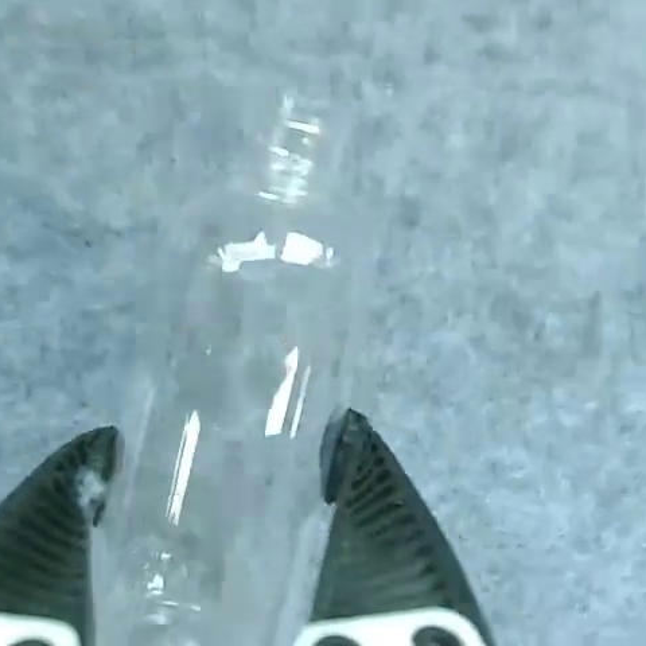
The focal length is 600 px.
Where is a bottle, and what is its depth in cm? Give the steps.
Position in the image: (217, 497)
Opposite edges: (159, 357), (344, 402)
Size in pixels = sqrt((344 - 159)^2 + (402 - 357)^2) = 190 px
Physical size: about 4.6 cm
Depth = focal length * physical size / size in pixels = 600 * 4.6 / 190 = 14.5 cm
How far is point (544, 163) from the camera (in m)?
0.157
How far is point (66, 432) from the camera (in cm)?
14.6
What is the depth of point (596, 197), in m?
0.159
